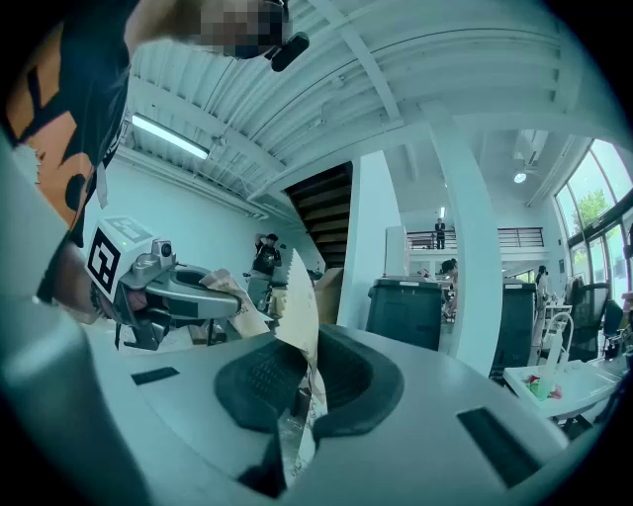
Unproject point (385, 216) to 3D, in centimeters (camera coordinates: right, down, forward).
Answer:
(102.8, -48.4, 206.5)

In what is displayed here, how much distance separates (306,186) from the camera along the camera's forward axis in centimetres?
228.8

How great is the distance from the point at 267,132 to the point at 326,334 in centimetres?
216.1

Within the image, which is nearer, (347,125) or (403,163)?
(347,125)

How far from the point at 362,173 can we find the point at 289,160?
1.10 m

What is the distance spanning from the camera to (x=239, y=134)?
1500 mm

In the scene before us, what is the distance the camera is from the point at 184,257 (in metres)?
2.38

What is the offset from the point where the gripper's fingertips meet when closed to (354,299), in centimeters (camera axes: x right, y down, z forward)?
(34.1, 38.1, 111.8)

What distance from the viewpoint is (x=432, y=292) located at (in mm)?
863

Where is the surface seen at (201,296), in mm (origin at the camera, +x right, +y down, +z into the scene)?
(-116, 48, 126)

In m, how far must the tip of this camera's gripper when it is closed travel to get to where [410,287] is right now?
1.07

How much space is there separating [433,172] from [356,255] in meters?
3.29

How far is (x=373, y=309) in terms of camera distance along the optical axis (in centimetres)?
105.8

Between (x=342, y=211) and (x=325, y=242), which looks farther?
(x=325, y=242)

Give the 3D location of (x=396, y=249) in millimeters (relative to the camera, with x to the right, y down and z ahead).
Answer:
(1119, 0, 1932)

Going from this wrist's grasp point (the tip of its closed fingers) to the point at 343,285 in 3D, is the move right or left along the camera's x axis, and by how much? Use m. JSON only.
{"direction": "right", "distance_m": 0.245}

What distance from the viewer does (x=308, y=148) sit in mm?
1700

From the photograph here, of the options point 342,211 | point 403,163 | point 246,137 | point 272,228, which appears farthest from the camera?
point 272,228

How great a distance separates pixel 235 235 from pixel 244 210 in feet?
2.01

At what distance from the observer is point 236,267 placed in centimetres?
317.8

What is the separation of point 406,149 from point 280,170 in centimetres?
244.9

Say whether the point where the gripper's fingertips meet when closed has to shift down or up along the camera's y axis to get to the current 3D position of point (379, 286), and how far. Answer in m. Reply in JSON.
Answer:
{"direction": "down", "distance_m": 0.226}

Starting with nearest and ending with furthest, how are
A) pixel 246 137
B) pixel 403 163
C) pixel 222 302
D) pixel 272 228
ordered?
1. pixel 222 302
2. pixel 246 137
3. pixel 403 163
4. pixel 272 228

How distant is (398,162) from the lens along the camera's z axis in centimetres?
271.9

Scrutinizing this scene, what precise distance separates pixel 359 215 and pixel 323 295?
2.586 feet

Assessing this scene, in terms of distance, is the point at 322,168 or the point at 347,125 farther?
the point at 322,168

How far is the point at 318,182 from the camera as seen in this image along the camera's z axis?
2131 mm
